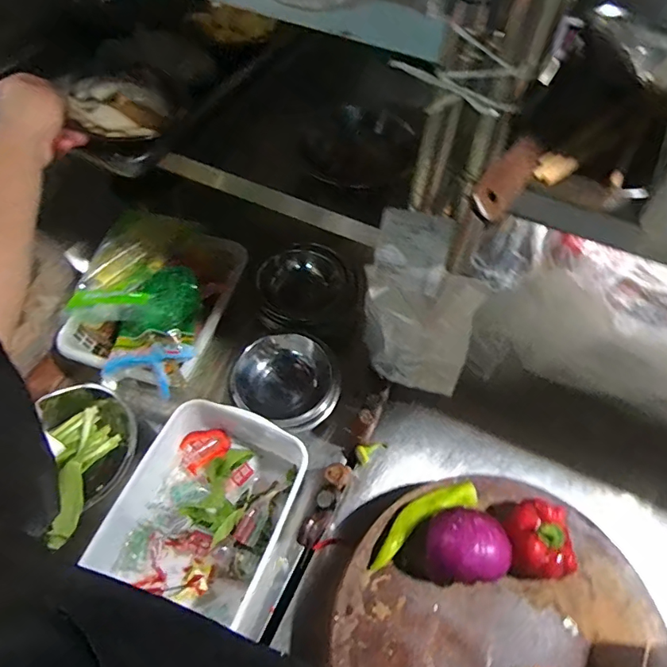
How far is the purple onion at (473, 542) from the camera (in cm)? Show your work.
Edges: (424, 547), (512, 547)
Actual size ≈ 10.7 cm
Apparent size = 512 - 424 = 88 px
Focal length ≈ 480 px
Distance = focal length * actual size / apparent size = 480 * 10.7 / 88 = 58.4 cm
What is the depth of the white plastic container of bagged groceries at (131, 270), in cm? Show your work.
Edges: (171, 216), (99, 369)
Actual size ≈ 29.2 cm
Apparent size = sqrt((171 - 99)^2 + (369 - 216)^2) = 169 px
Distance = focal length * actual size / apparent size = 480 * 29.2 / 169 = 82.9 cm
